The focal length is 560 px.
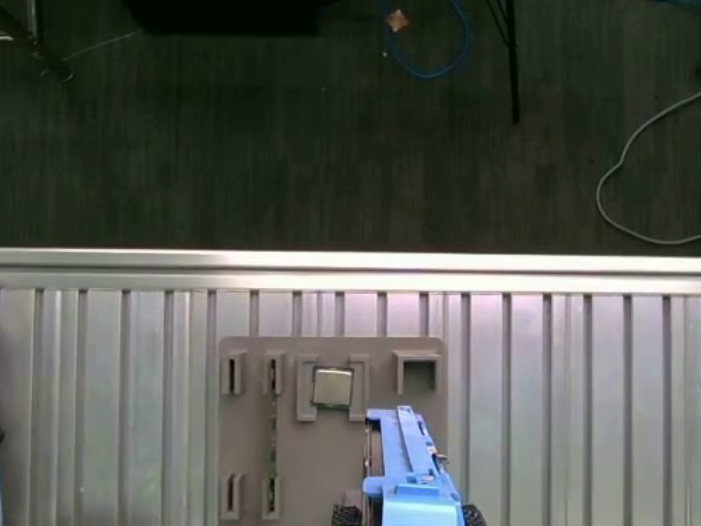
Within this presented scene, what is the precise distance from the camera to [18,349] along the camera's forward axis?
51.6 cm

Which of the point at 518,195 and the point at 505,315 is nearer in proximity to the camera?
the point at 505,315

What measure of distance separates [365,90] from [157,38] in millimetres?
523

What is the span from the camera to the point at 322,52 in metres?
1.394

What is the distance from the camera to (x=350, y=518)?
5.48 inches

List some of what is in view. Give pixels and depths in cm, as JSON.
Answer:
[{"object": "grey fixture", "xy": [248, 430], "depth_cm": 50.0}]

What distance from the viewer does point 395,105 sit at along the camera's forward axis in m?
1.382

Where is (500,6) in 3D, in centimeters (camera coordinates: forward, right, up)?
(137.6, 37.0, 63.2)

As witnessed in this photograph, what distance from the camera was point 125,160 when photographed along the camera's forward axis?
137.0cm

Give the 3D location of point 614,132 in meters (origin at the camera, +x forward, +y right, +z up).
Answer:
(1.376, 0.666, 0.329)

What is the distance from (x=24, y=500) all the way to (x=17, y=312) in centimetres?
17.2

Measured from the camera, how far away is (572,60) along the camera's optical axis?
1.393 metres

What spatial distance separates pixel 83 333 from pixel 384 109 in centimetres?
102.2

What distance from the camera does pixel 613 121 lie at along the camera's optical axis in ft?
4.524

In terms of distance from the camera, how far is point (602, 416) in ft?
1.679

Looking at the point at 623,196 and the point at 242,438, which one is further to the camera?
the point at 623,196

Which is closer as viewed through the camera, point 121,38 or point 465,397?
point 465,397

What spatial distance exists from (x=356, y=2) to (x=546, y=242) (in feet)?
2.495
